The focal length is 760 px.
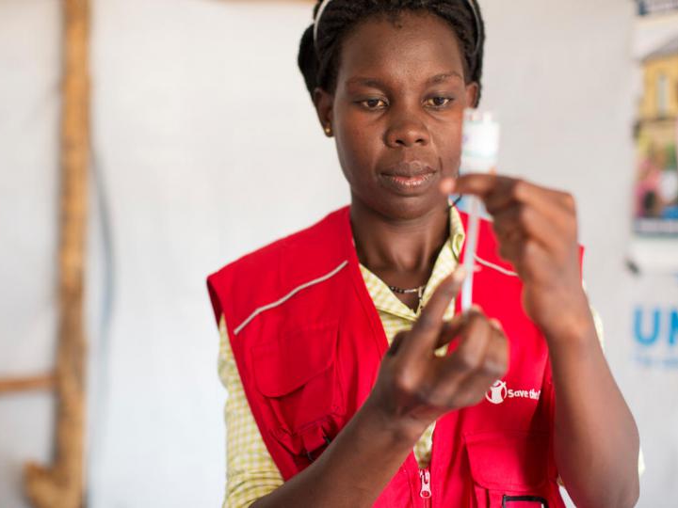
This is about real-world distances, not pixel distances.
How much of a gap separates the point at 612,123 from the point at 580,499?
1.19 meters

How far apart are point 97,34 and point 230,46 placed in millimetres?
384

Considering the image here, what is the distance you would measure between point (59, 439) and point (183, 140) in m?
0.95

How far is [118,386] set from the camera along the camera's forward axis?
221 cm

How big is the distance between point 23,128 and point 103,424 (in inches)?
35.3

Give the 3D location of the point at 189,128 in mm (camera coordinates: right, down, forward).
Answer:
(-426, -359, 2178)

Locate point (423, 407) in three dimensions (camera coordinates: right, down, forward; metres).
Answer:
(0.07, 0.13, 0.66)

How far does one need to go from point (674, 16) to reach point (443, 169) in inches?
42.3

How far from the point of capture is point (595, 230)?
1.84 metres

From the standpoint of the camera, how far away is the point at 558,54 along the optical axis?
6.16 ft

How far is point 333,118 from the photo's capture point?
105 centimetres

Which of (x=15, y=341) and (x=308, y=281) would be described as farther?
(x=15, y=341)

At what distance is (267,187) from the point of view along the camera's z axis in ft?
7.13

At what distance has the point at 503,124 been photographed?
1.94 metres

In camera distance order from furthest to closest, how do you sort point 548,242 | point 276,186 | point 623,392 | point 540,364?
1. point 276,186
2. point 623,392
3. point 540,364
4. point 548,242

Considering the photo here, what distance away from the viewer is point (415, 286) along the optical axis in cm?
104

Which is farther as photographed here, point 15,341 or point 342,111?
point 15,341

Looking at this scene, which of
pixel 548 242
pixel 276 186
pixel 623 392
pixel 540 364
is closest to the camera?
pixel 548 242

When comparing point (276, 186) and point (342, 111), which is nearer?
point (342, 111)

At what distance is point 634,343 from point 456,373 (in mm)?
1304

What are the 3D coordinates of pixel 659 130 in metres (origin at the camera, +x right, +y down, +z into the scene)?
(0.74, -0.28, 1.75)

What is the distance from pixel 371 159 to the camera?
0.94 meters

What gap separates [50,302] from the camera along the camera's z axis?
7.50ft
